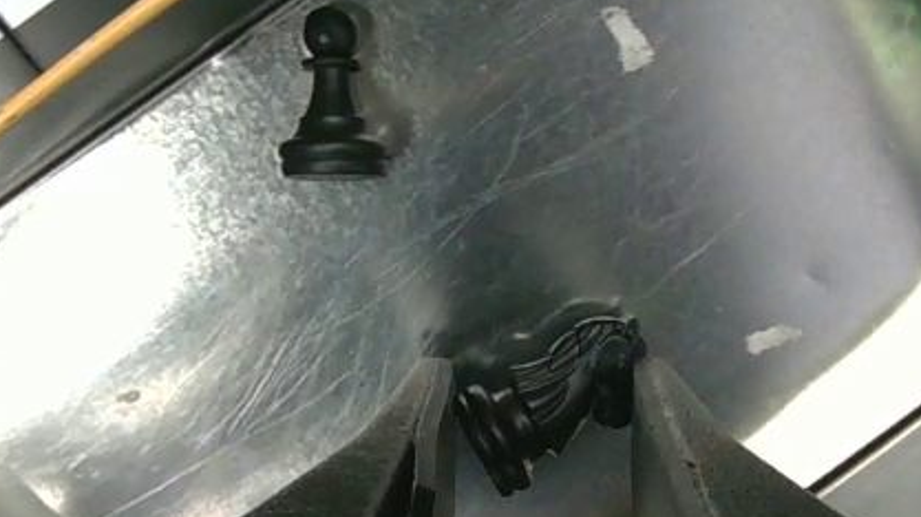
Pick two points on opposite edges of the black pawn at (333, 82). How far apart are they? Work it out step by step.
True span ≈ 2.4 cm
Edges: (333, 7), (333, 177)
Apparent span = 177 - 7 = 170 px
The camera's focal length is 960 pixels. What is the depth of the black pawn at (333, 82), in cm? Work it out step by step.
Depth = focal length · true span / apparent span = 960 · 2.4 / 170 = 13.6 cm
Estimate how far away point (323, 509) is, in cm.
8.7
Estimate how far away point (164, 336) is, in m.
0.145
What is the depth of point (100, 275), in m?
0.142
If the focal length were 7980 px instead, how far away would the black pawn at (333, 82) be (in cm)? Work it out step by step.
Depth = focal length · true span / apparent span = 7980 · 2.4 / 170 = 112.7 cm
